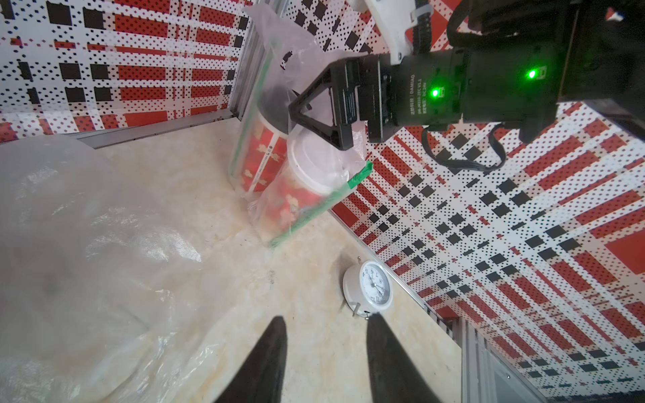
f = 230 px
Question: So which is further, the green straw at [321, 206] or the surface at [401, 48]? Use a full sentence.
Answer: In terms of distance to the camera, between the green straw at [321, 206] and the surface at [401, 48] the larger belongs to the green straw at [321, 206].

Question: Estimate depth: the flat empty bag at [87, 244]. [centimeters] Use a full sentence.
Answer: Looking through the camera, the flat empty bag at [87, 244] is about 26.1 cm away.

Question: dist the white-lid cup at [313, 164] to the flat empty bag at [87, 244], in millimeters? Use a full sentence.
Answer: A straight line from the white-lid cup at [313, 164] to the flat empty bag at [87, 244] would be 276 mm long.

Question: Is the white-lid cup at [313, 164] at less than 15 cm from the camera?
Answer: No

